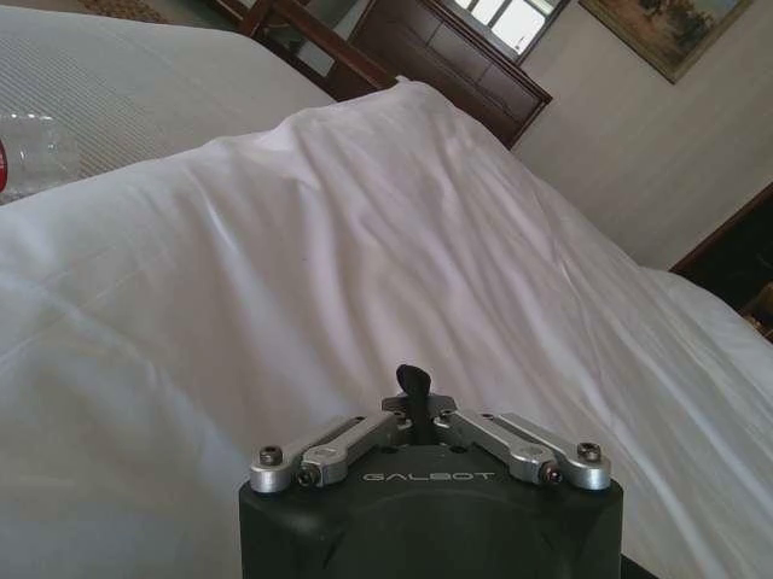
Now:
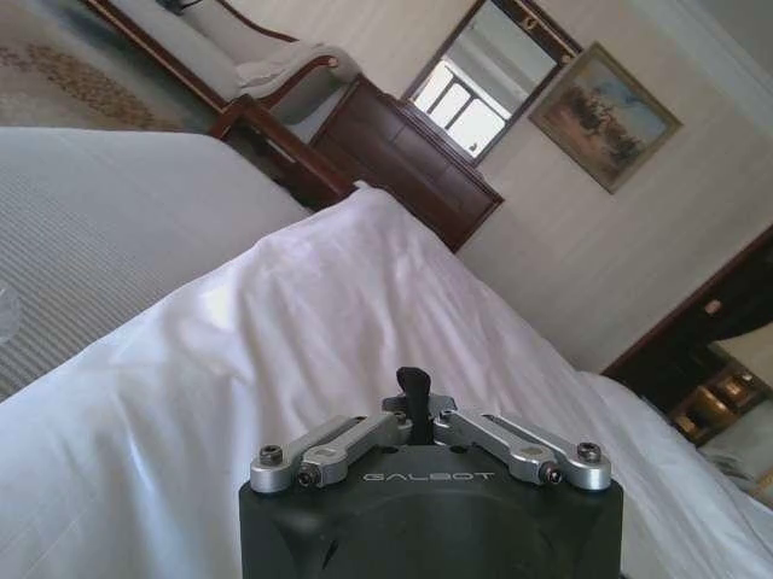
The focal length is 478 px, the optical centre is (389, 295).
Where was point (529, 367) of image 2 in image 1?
[591, 246]
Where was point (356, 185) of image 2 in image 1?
[397, 79]
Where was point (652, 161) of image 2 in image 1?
[724, 38]
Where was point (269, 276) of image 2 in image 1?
[322, 127]
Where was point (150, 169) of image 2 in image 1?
[185, 58]
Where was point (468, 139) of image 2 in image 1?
[511, 36]
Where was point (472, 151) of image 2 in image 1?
[517, 48]
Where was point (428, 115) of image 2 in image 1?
[468, 11]
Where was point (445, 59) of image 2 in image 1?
out of view
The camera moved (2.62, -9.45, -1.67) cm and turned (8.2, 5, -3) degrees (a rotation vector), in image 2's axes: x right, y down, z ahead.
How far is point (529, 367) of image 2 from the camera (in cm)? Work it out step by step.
Match in image 1: (591, 246)
Lens distortion: small
With the camera's turn undone = (591, 246) rotated by (-8.2, -5, 3) degrees = (543, 324)
Parallax in y = 324 - 367 = -43 px
Pixels from centre = 324 - 295 = 29 px
Depth = (focal length * move down - pixels from centre * move ahead) / parallax = (478 * (-9.45) - 29 * (-1.67)) / (-43) = (-4517.1 - (-48.43)) / (-43) = -4468.67 / (-43) = 103.9 cm
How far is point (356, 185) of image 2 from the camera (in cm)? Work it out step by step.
Match in image 1: (397, 79)
Lens distortion: small
With the camera's turn undone = (397, 79) rotated by (-8.2, -5, 3) degrees = (365, 156)
Parallax in y = 156 - 185 = -29 px
Pixels from centre = 156 - 295 = -139 px
Depth = (focal length * move down - pixels from centre * move ahead) / parallax = (478 * (-9.45) - (-139) * (-1.67)) / (-29) = (-4517.1 - 232.13) / (-29) = -4749.23 / (-29) = 163.8 cm
